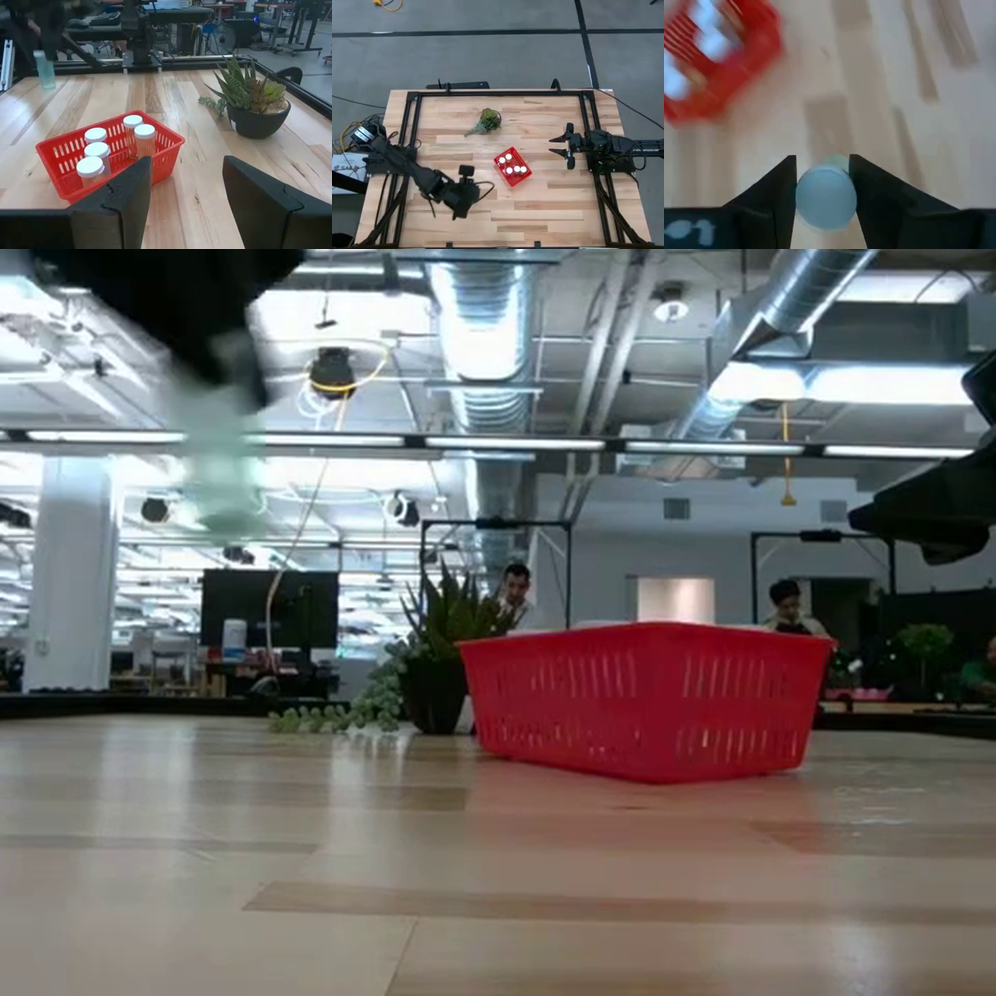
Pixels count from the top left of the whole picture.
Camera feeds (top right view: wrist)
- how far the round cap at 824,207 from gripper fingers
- approx. 2.4 centimeters
